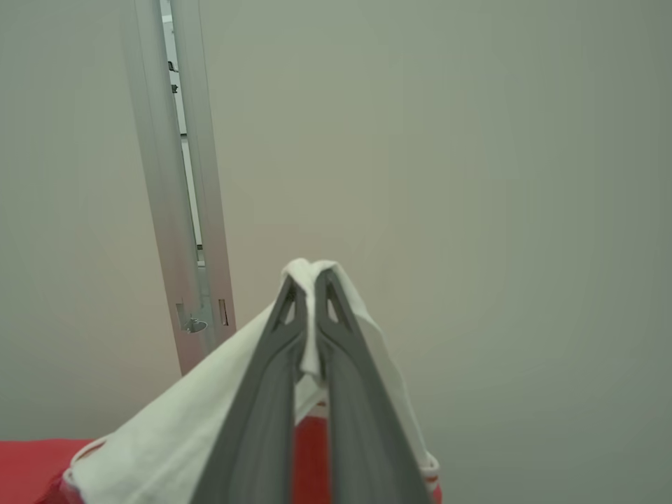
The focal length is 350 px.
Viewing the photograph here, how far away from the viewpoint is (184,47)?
31.4 cm

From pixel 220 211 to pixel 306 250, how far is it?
0.335 feet

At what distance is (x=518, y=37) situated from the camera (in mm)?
316

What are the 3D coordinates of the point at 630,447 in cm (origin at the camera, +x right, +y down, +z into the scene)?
(34.7, 23.1, 42.8)

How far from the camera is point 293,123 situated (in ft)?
1.111

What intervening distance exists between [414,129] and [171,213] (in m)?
0.266

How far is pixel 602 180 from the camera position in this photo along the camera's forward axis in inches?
13.81

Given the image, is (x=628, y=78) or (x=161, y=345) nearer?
(x=628, y=78)

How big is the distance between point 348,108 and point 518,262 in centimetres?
23.3

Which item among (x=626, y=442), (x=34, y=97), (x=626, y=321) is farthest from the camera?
(x=626, y=442)

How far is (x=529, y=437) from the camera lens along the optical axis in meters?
0.430

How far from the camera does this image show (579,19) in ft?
1.020

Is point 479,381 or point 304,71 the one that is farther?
point 479,381

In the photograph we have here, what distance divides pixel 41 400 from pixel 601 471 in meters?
0.727

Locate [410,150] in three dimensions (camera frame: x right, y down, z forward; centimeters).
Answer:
(7.2, -9.9, 34.5)

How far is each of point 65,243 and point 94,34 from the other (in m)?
0.227

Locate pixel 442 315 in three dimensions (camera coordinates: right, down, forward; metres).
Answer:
(0.115, 0.069, 0.393)

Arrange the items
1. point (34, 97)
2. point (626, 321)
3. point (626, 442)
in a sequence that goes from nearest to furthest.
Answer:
1. point (34, 97)
2. point (626, 321)
3. point (626, 442)

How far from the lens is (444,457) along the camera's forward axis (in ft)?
1.454

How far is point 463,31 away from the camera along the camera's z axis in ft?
1.031

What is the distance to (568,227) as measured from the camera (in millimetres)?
364

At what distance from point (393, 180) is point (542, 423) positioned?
1.098 feet

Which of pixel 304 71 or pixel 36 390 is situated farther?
pixel 36 390
